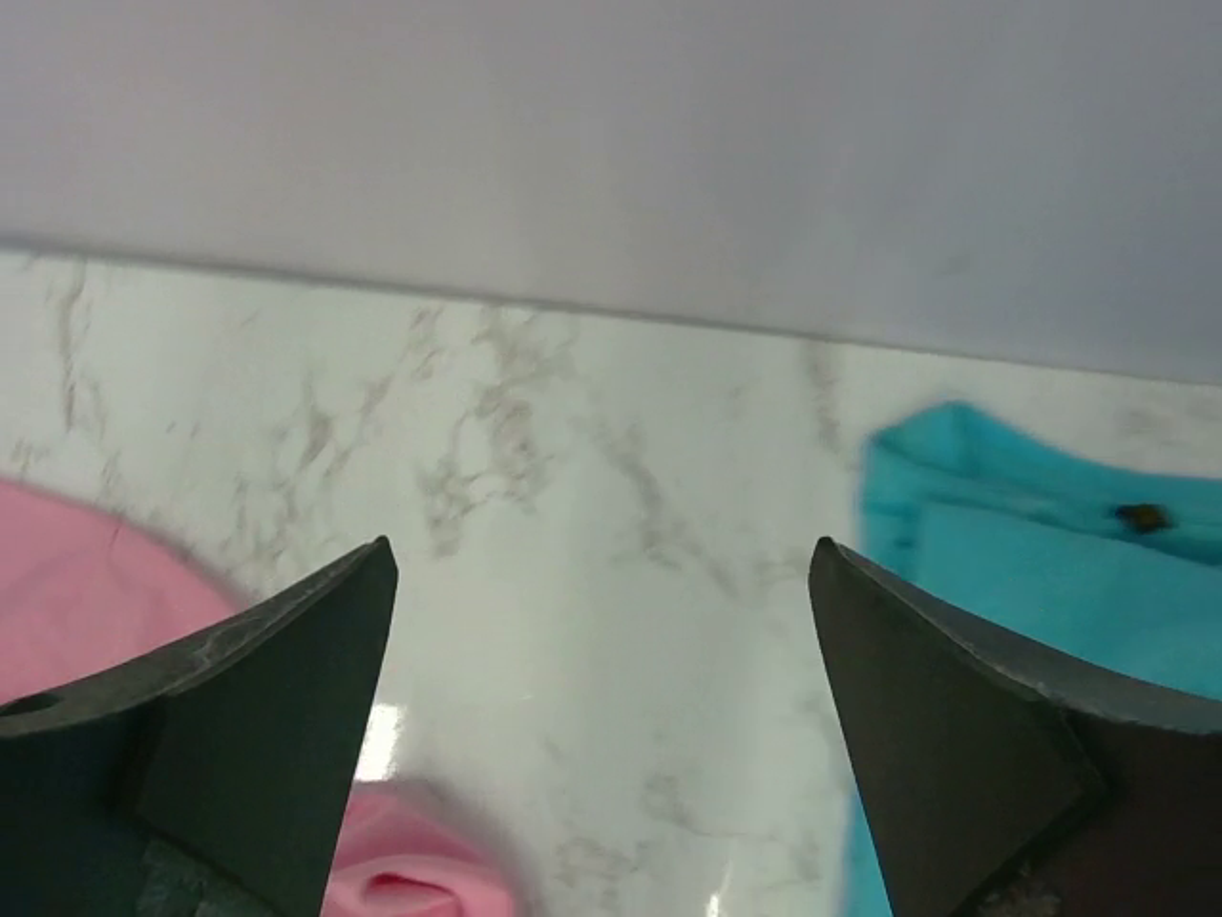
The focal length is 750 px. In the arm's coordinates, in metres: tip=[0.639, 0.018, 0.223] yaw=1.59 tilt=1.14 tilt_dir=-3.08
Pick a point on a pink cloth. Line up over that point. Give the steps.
Pink cloth: pixel (96, 593)
Spot straight below the gripper: (642, 623)
Error right in the picture ≈ -0.284 m
Error up in the picture ≈ 0.016 m
Picture right, in the arm's axes = (cos(yaw), sin(yaw)) = (cos(1.59), sin(1.59)) = (-0.019, 1.000)
Picture up, in the arm's axes = (-sin(yaw), cos(yaw)) = (-1.000, -0.019)
Move = error right × picture right + error up × picture up = -0.284 × (-0.019, 1.000) + 0.016 × (-1.000, -0.019) = (-0.011, -0.284) m
Goal = tip + move = (0.639, 0.018) + (-0.011, -0.284) = (0.628, -0.266) m
Distance to move = √((-0.011)² + (-0.284)²) = 0.284 m
Lined up already (within 0.02 m)? 0.284 ≥ 0.02, so no
